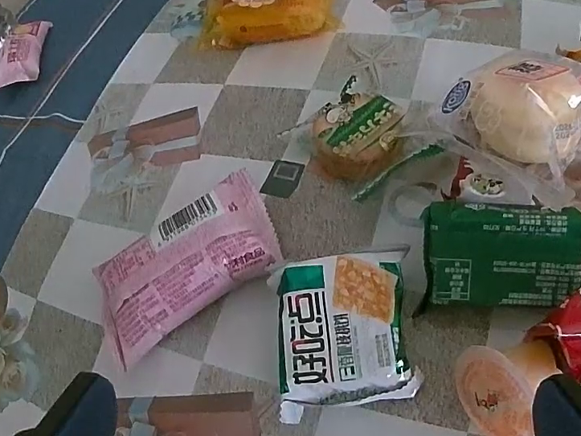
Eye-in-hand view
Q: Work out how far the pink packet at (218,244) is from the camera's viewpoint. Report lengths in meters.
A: 0.232 meters or so.
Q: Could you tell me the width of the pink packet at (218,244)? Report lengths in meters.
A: Something like 0.048 meters.
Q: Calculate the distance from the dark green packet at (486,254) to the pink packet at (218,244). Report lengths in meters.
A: Just about 0.123 meters.
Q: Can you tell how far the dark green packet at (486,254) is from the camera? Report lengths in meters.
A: Approximately 0.202 meters.
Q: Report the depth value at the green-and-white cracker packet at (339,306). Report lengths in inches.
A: Around 8.3 inches.
